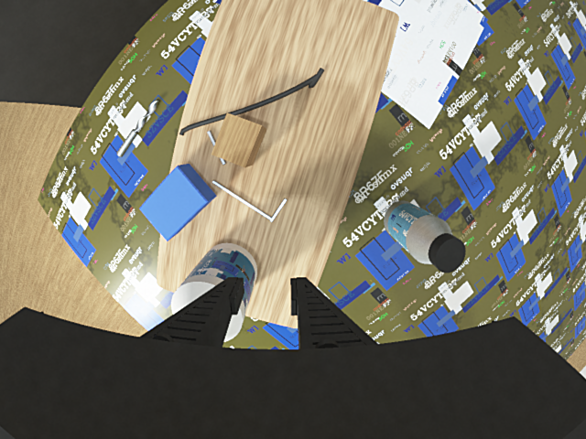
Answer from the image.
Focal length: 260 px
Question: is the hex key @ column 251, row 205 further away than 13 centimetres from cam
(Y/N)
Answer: Y

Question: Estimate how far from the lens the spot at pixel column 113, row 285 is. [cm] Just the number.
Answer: 32.7

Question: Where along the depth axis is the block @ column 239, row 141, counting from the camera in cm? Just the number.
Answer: 23.2

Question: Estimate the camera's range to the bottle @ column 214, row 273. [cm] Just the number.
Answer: 22.9

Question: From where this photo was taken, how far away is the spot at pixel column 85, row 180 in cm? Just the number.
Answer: 28.6

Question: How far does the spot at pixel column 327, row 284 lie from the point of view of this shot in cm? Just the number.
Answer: 31.6

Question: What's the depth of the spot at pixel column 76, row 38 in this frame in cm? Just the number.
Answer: 36.6

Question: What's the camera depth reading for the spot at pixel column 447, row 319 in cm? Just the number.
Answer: 33.2

